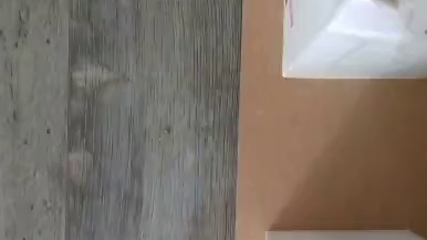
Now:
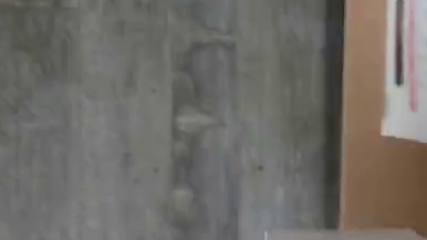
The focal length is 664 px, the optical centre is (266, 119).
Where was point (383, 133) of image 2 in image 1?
[283, 74]
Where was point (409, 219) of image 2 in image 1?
[315, 173]
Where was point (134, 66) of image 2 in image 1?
[25, 14]
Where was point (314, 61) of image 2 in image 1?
[229, 11]
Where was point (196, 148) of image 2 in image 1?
[95, 106]
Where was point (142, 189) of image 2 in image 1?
[32, 151]
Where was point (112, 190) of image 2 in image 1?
out of view
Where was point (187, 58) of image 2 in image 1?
[86, 5]
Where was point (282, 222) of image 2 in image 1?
[192, 191]
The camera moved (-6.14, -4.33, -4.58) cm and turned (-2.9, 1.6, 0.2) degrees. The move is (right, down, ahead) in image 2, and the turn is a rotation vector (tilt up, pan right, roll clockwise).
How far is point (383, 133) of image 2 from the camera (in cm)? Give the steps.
Same point in image 1: (283, 74)
Lens distortion: small
With the camera's turn undone = (283, 74) rotated by (2.9, -1.6, -0.2) degrees = (264, 40)
Disparity in x = 264 - 383 = -119 px
Pixels from centre = 264 - 266 = -2 px
Depth = (focal length * move right - pixels from centre * move ahead) / disparity = (664 * (-6.14) - (-2) * (-4.58)) / (-119) = (-4076.96 - 9.16) / (-119) = -4086.12 / (-119) = 34.3 cm
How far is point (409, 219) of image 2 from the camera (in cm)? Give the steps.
Same point in image 1: (315, 173)
Lens distortion: small
With the camera's turn undone = (315, 173) rotated by (2.9, -1.6, -0.2) degrees = (296, 139)
Disparity in x = 296 - 409 = -113 px
Pixels from centre = 296 - 266 = 30 px
Depth = (focal length * move right - pixels from centre * move ahead) / disparity = (664 * (-6.14) - 30 * (-4.58)) / (-113) = (-4076.96 - (-137.4)) / (-113) = -3939.56 / (-113) = 34.9 cm
